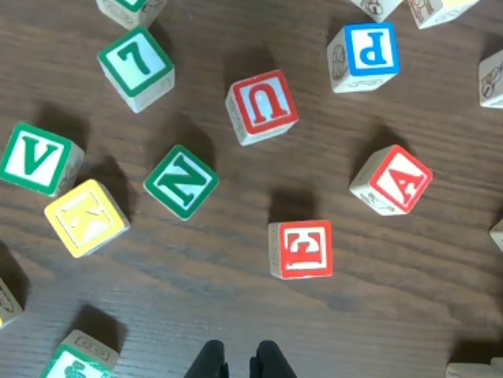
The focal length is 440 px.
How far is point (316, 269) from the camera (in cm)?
23.8
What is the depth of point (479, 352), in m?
0.280
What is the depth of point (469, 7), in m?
0.293
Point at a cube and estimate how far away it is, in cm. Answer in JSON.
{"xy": [394, 179], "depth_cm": 24.6}
